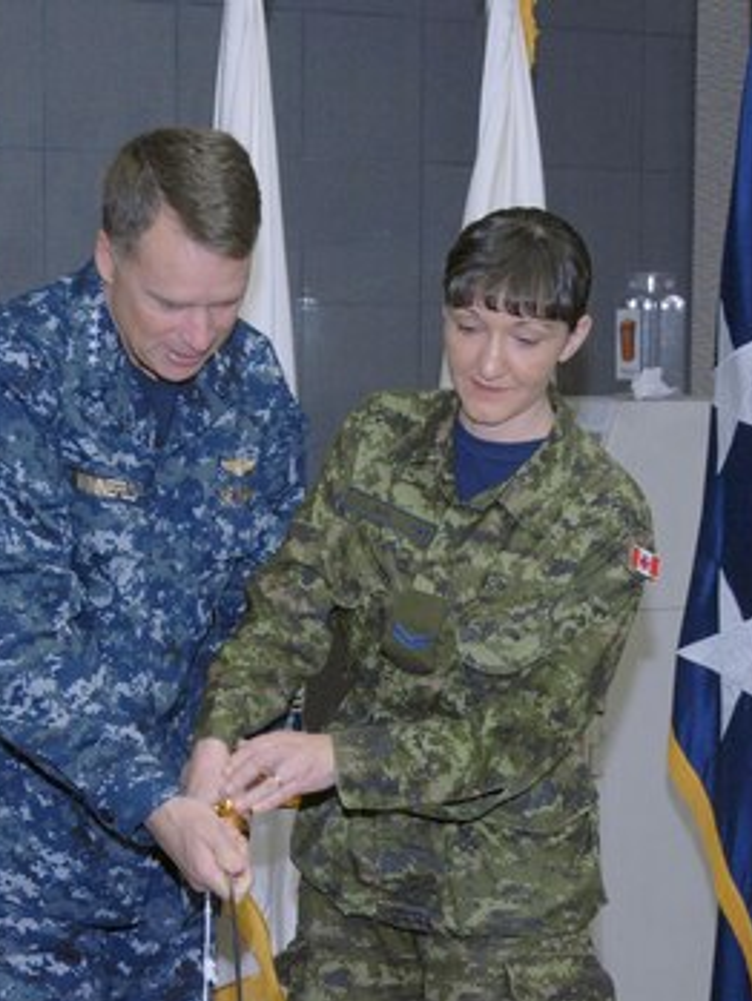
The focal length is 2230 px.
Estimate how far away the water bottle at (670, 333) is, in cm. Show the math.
Edge pixels: (670, 276), (675, 391)
True span: about 24.8 cm
Apparent span = sqrt((675 - 670)^2 + (391 - 276)^2) = 115 px
Depth = focal length * true span / apparent span = 2230 * 24.8 / 115 = 480.9 cm
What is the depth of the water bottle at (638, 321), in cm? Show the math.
Edge pixels: (634, 273), (632, 382)
True span: about 22.1 cm
Apparent span = sqrt((634 - 632)^2 + (382 - 273)^2) = 109 px
Depth = focal length * true span / apparent span = 2230 * 22.1 / 109 = 452.1 cm
